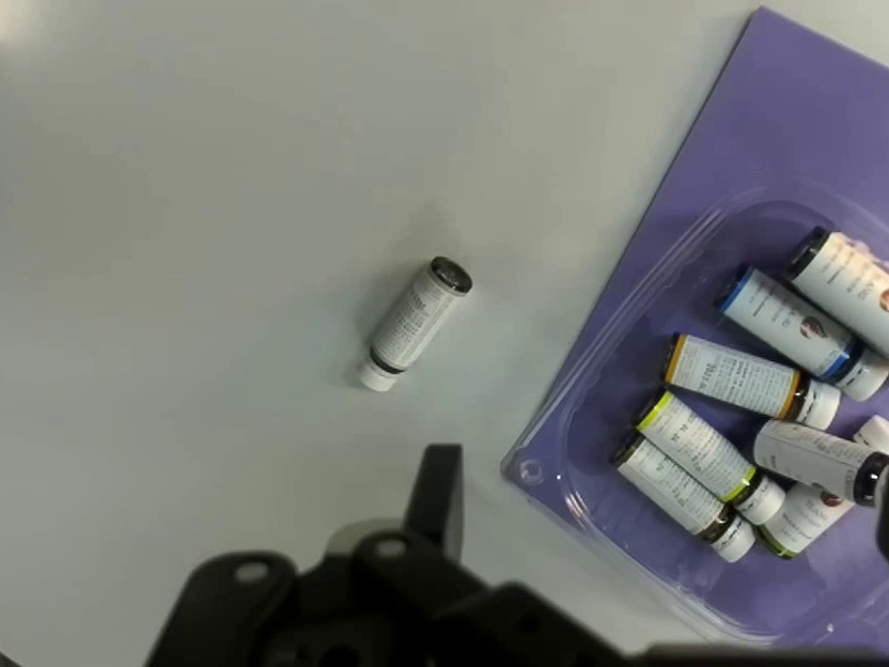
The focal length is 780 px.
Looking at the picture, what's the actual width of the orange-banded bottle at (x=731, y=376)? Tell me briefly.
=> Roughly 1.0 inches.
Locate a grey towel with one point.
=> I can't find the grey towel in this picture.
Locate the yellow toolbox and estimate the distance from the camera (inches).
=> I don't see a yellow toolbox.
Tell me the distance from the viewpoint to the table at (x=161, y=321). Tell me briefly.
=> Roughly 18.4 inches.
